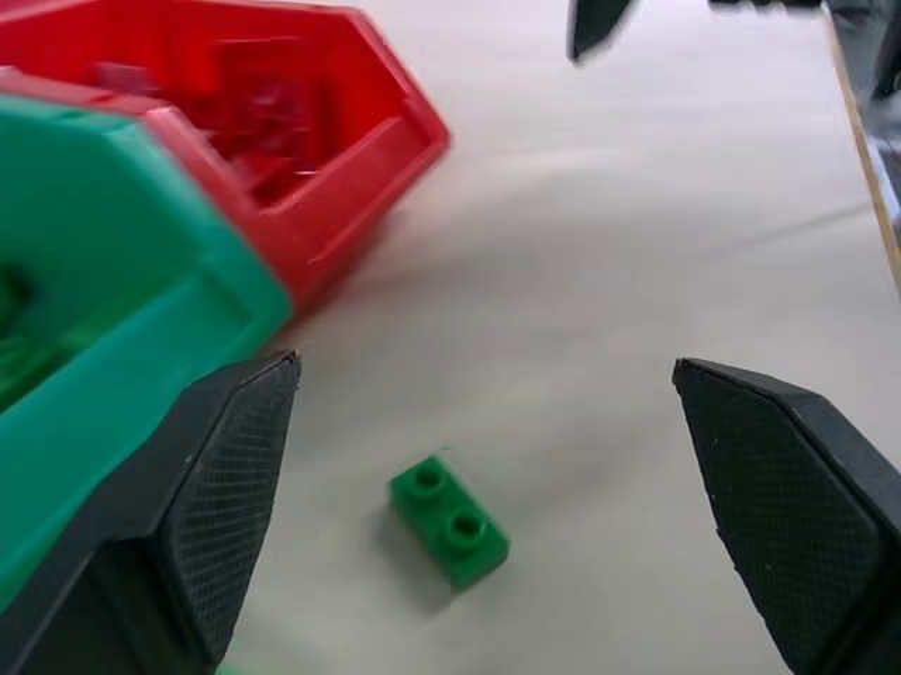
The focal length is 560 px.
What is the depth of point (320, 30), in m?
0.24
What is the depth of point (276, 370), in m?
0.09
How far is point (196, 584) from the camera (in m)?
0.06
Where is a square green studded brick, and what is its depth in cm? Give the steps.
Location: (448, 521)
Opposite edges: (410, 469), (488, 572)
Size in pixels = sqrt((488 - 410)^2 + (572 - 469)^2) = 129 px
Real size: about 3.1 cm
Distance from the camera = focal length * real size / size in pixels = 560 * 3.1 / 129 = 13.5 cm
